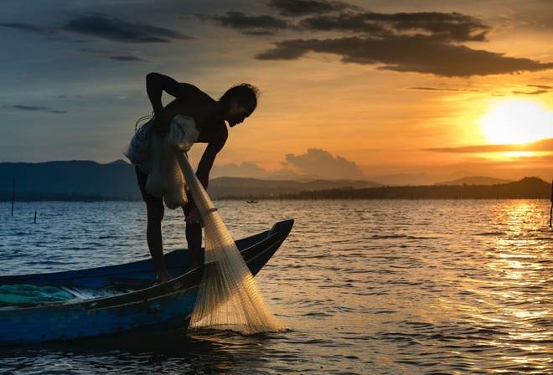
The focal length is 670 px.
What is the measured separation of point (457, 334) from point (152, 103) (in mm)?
6087

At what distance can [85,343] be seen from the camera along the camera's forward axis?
9.12 meters

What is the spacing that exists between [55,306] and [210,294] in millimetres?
2030

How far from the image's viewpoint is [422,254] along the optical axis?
28.0 m

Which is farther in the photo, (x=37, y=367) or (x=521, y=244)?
(x=521, y=244)

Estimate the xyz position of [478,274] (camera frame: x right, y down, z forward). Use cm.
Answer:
(605, 260, 2009)

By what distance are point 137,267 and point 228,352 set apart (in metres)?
2.95

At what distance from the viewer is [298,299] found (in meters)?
14.8

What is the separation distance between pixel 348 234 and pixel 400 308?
32621mm

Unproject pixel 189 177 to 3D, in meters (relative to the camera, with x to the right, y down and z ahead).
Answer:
(-1.15, -0.14, 8.84)

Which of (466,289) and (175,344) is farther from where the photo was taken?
(466,289)

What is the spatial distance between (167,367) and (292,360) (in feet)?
5.47

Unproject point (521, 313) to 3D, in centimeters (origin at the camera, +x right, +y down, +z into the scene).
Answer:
(473, 244, 1292)

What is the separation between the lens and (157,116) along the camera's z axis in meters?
8.78

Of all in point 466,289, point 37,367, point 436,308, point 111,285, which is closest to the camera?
point 37,367

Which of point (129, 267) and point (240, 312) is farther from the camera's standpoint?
point (129, 267)

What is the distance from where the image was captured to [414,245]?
34.3 m

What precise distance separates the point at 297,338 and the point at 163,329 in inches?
84.8

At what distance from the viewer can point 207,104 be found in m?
8.93

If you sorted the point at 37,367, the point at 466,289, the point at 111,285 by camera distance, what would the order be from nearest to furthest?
1. the point at 37,367
2. the point at 111,285
3. the point at 466,289

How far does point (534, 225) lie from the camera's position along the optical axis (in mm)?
66688

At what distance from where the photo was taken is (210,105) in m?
8.92

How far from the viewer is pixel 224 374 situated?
8.38m
